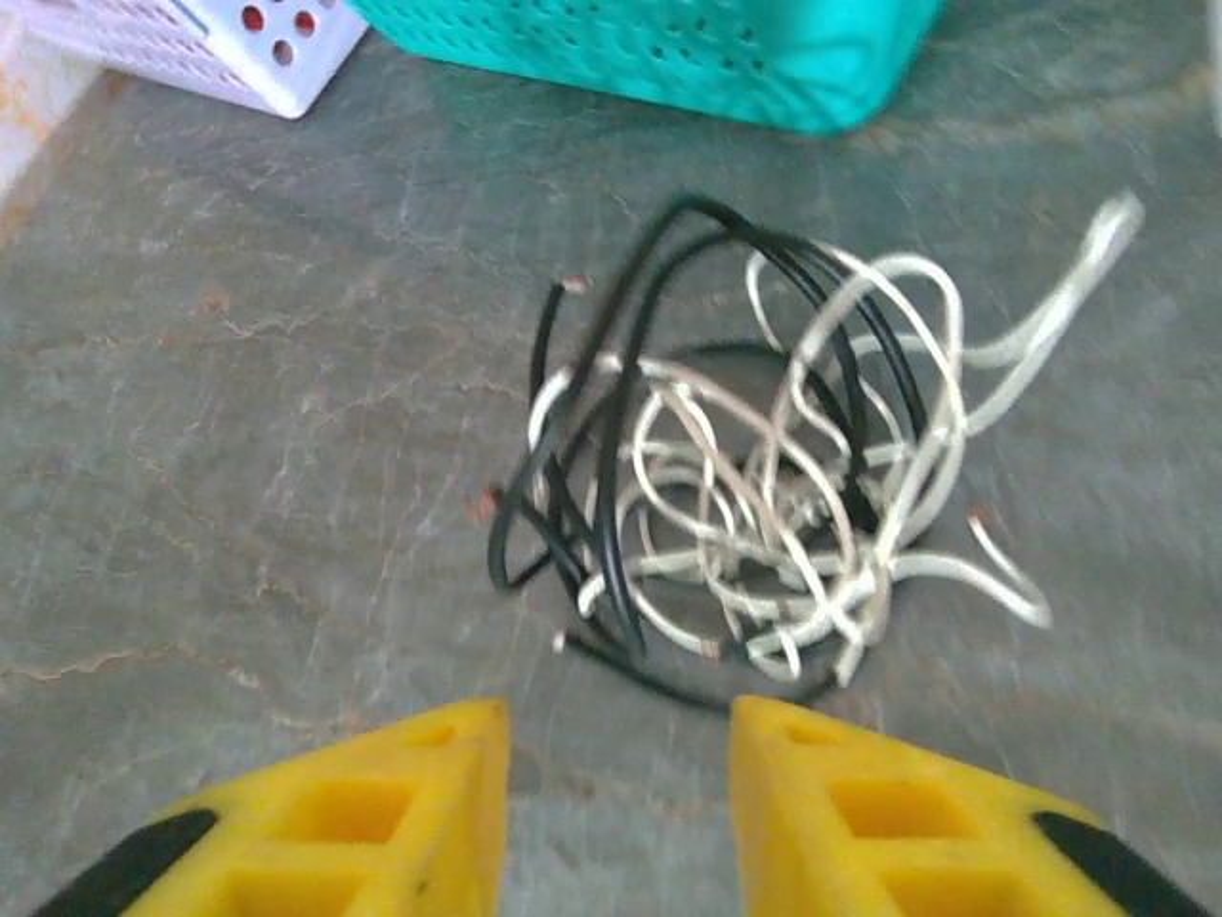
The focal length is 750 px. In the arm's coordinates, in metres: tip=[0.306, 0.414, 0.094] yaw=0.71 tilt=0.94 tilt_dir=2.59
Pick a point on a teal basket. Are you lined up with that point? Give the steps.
Teal basket: at (795, 65)
Spot straight below the gripper: (756, 755)
Gap right in the image ≈ 0.029 m
Gap up in the image ≈ 0.144 m
Image right, in the arm's axes = (cos(yaw), sin(yaw)) = (cos(0.71), sin(0.71)) = (0.758, 0.652)
Image up, in the arm's axes = (-sin(yaw), cos(yaw)) = (-0.652, 0.758)
Move = gap right × image right + gap up × image up = 0.029 × (0.758, 0.652) + 0.144 × (-0.652, 0.758) = (-0.072, 0.128) m
Target = tip + move = (0.306, 0.414) + (-0.072, 0.128) = (0.234, 0.542) m
Distance to move = √((-0.072)² + 0.128²) = 0.147 m
Lined up (within 0.02 m)? 0.147 ≥ 0.02, so no
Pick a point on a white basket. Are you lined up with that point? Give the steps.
White basket: at (264, 56)
Spot straight below the gripper: (756, 755)
Gap right in the image ≈ -0.160 m
Gap up in the image ≈ 0.243 m
Image right, in the arm's axes = (cos(yaw), sin(yaw)) = (cos(0.71), sin(0.71)) = (0.758, 0.652)
Image up, in the arm's axes = (-sin(yaw), cos(yaw)) = (-0.652, 0.758)
Move = gap right × image right + gap up × image up = -0.160 × (0.758, 0.652) + 0.243 × (-0.652, 0.758) = (-0.280, 0.080) m
Target = tip + move = (0.306, 0.414) + (-0.280, 0.080) = (0.026, 0.494) m
Distance to move = √((-0.280)² + 0.080²) = 0.291 m
Lined up (within 0.02 m)? 0.291 ≥ 0.02, so no
